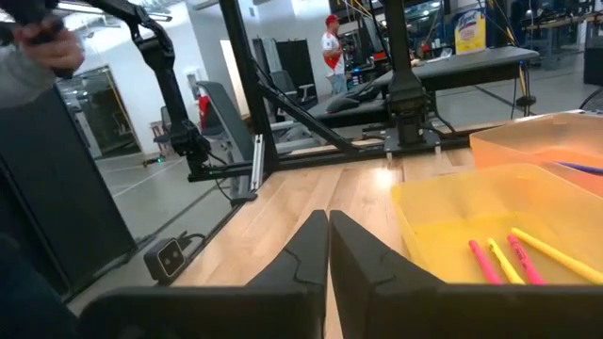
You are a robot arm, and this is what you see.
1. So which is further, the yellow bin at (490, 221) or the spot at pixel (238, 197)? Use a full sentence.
Between the yellow bin at (490, 221) and the spot at pixel (238, 197), the object deeper in the scene is the spot at pixel (238, 197).
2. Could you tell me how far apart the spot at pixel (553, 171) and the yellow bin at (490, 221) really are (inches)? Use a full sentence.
The spot at pixel (553, 171) and the yellow bin at (490, 221) sit about 6.8 inches from each other.
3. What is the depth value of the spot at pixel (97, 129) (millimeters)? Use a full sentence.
The distance between the lens and the spot at pixel (97, 129) is 5001 millimeters.
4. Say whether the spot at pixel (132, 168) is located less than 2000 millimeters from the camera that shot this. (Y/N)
N.
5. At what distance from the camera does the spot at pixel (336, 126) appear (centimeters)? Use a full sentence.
The spot at pixel (336, 126) lies at roughly 114.6 centimeters from the camera.
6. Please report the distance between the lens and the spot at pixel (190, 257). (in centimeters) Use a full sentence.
Seen from the camera, the spot at pixel (190, 257) lies at a depth of 49.3 centimeters.
